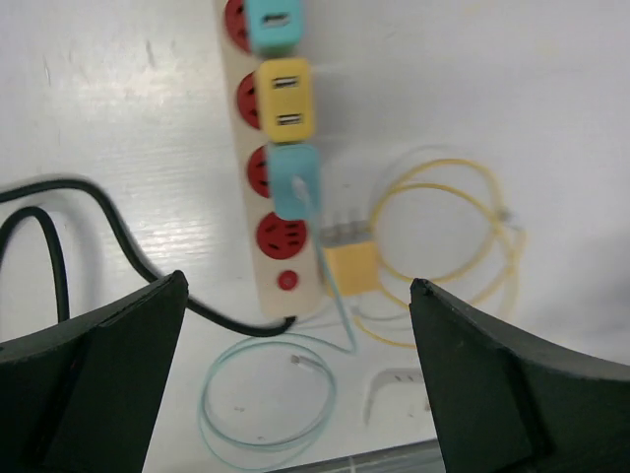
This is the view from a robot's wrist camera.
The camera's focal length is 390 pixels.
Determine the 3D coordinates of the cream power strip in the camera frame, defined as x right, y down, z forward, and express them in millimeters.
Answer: (-19, 27, 284)
